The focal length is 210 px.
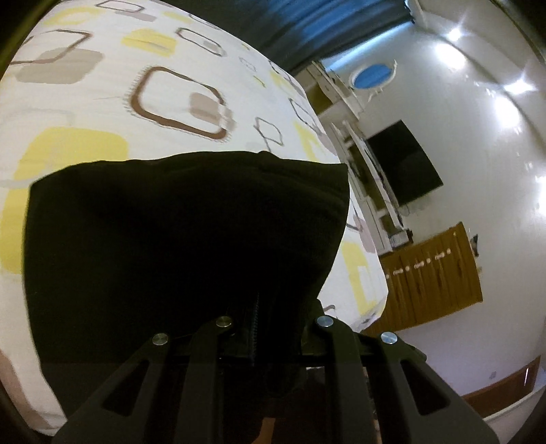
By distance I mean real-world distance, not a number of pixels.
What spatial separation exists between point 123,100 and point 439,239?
5.980ft

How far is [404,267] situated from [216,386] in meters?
1.732

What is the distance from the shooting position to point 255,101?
0.623m

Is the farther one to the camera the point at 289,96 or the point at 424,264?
the point at 424,264

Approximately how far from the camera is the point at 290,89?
110.3cm

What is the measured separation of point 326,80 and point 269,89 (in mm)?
1936

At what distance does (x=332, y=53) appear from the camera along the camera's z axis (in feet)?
7.270

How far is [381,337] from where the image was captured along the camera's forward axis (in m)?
0.064

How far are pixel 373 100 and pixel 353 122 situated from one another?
0.452 metres

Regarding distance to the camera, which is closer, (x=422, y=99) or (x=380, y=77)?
(x=422, y=99)

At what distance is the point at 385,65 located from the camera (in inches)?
75.99

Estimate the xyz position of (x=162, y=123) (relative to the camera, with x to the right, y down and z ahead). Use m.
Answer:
(-0.197, -0.186, 0.297)

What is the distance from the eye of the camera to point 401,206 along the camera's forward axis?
1.651m

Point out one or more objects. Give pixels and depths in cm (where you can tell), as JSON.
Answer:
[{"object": "wall television", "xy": [402, 164], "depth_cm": 165.6}, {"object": "pants", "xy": [171, 238]}, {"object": "wooden cabinet", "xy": [433, 273], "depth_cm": 122.1}]

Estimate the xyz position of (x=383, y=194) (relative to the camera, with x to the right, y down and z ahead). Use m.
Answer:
(0.966, -0.302, 1.673)

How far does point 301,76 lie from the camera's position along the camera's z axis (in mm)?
2416

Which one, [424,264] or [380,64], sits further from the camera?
[380,64]

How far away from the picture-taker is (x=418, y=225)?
165.6cm
